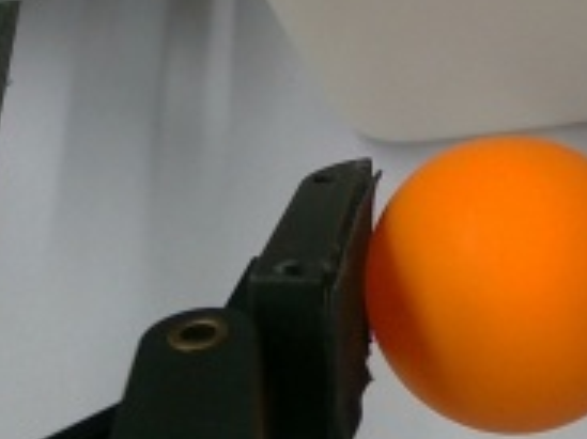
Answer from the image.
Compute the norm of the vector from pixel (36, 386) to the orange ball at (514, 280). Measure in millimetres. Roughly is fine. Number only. 232
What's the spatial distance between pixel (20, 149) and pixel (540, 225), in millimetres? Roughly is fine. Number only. 278
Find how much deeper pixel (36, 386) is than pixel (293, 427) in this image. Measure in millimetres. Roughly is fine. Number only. 195
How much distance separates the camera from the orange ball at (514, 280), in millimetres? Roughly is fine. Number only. 77
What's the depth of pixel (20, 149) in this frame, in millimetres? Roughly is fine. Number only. 317
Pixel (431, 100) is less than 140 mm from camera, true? No.
